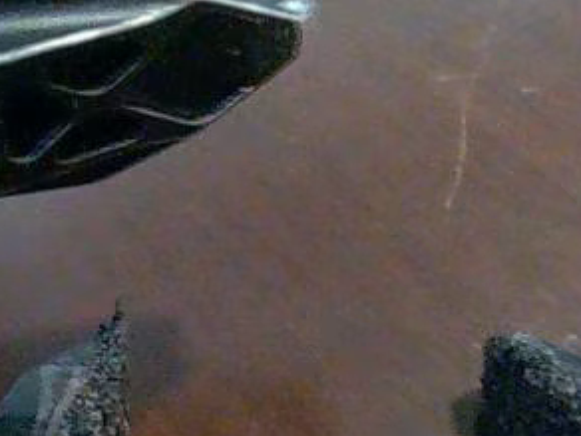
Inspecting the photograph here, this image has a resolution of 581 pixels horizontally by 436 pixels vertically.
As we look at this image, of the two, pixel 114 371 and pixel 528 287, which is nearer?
pixel 114 371

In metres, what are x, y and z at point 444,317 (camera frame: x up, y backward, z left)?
(-0.016, -0.128, -0.024)

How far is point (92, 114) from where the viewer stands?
3.33 inches

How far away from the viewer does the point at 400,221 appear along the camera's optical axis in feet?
0.478

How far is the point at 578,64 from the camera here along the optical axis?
0.172 metres

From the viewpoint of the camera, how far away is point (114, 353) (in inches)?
3.89

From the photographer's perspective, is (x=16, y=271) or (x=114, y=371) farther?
(x=16, y=271)

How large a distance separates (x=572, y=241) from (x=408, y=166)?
3.4 cm

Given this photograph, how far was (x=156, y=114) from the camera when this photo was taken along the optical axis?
0.292 feet

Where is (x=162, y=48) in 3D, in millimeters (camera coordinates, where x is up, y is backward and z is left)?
(18, -85, 14)

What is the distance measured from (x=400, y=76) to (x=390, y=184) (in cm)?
3.6

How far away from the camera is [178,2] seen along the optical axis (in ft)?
0.274

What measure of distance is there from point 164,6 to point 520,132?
0.312ft

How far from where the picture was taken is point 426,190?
0.495 feet

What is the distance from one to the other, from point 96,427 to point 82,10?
4.3 cm

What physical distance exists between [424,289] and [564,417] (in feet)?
0.163

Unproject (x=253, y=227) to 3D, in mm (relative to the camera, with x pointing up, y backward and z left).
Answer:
(-2, -149, 7)

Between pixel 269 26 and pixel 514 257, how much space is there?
65mm

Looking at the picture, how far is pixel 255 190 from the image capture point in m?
0.157

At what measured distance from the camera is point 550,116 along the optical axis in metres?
0.161
